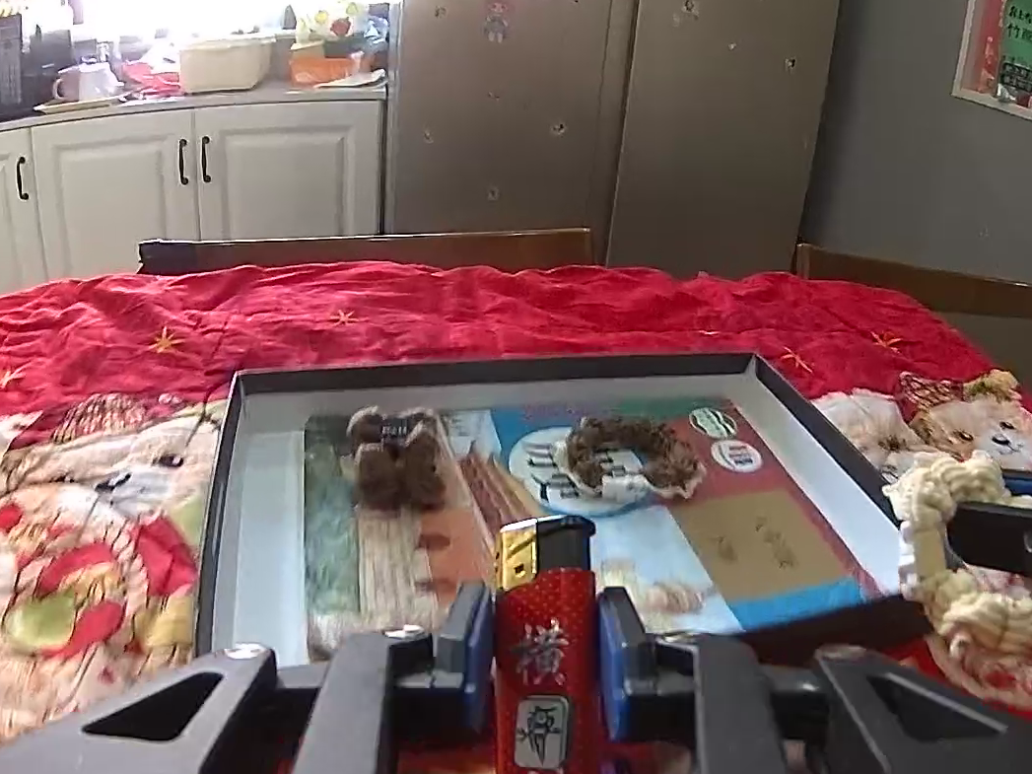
<question>Does a band rising from the image's bottom edge touch the brown scrunchie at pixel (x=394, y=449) before it touches the red lighter? Answer in JSON.</question>
<answer>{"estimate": "no"}</answer>
<question>Viewing this photo on a small screen that starts at the top and scrolls down, which of the brown scrunchie or the red lighter comes into view last? Answer in JSON.</question>
<answer>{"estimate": "the red lighter"}</answer>
